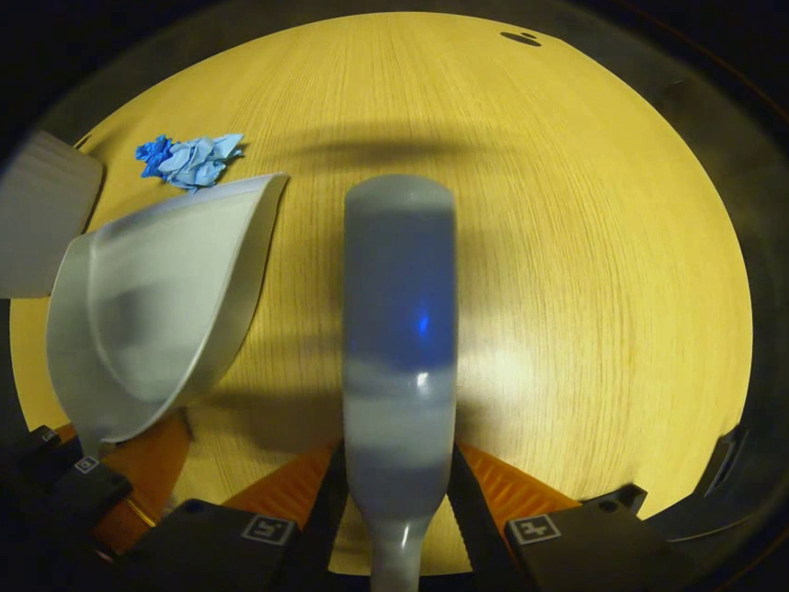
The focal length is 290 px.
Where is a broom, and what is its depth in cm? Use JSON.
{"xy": [400, 328], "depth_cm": 9.7}
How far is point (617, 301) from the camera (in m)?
0.124
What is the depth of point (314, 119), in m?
0.126
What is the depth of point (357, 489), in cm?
10.4
